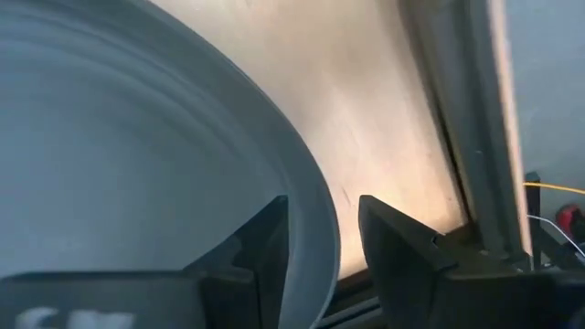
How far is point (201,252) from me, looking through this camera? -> 14.9 cm
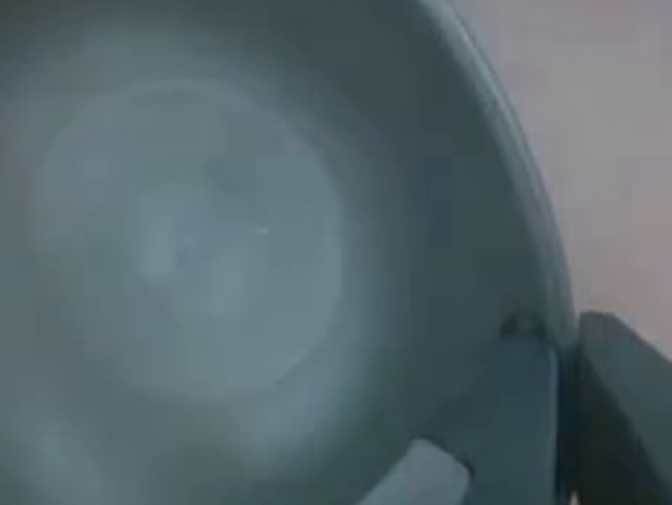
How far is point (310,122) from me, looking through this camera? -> 14.7 cm
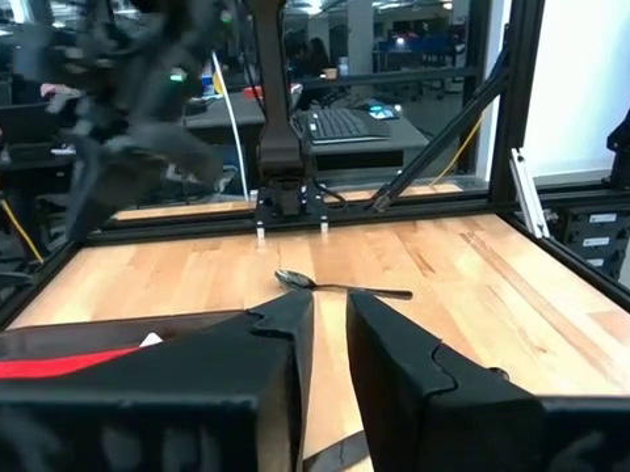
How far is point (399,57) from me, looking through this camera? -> 334.0 cm
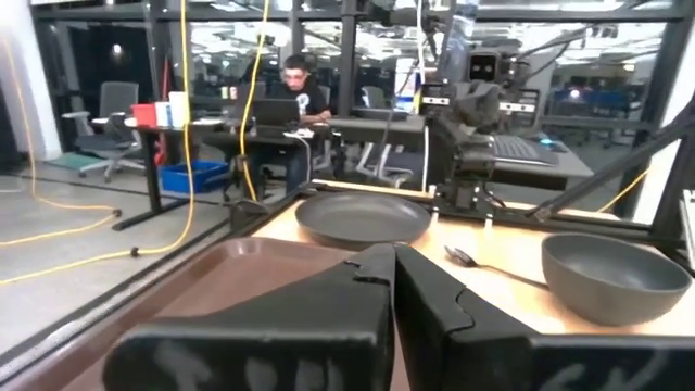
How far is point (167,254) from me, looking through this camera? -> 250.9 cm
